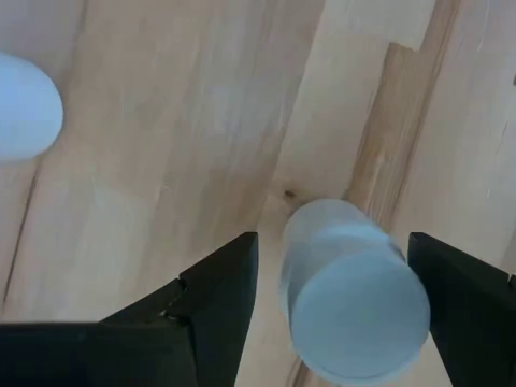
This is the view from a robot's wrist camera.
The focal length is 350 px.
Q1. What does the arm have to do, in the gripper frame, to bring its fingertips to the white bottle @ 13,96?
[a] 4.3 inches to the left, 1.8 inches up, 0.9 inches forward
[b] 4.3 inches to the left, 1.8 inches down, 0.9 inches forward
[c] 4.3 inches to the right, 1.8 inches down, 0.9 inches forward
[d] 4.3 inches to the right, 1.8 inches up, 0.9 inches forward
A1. a

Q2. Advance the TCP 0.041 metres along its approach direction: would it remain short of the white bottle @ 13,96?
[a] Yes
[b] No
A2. b

